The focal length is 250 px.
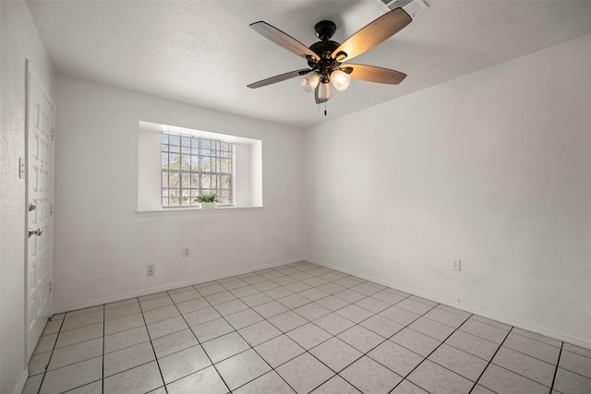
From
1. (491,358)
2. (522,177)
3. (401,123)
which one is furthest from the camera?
(401,123)

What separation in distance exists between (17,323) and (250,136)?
10.8 ft

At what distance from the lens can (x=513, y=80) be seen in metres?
2.38

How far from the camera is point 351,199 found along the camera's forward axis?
3908mm

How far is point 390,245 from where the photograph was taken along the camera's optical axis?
339 centimetres

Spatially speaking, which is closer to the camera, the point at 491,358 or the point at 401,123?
the point at 491,358

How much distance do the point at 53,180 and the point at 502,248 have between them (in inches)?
179

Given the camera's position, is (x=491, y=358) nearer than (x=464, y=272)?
Yes

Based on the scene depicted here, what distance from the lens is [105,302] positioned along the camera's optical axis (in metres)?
2.84

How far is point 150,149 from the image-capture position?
3594 mm

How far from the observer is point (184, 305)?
2.82 metres

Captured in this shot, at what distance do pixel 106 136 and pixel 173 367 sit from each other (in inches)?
101

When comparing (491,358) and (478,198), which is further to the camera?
(478,198)

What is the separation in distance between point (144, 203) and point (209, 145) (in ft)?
4.43

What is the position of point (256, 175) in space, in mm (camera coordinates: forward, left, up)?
(4441, 699, 378)

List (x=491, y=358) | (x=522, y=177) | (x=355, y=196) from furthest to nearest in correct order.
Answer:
(x=355, y=196), (x=522, y=177), (x=491, y=358)

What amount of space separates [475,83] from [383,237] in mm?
2058

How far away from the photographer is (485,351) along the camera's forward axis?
199 cm

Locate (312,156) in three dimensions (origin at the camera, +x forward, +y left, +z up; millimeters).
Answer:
(4598, -315, 749)

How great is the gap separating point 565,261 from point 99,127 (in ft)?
15.7

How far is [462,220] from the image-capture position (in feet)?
8.94

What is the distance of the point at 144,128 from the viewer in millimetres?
3486

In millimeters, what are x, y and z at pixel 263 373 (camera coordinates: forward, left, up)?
(1738, 222, -1229)
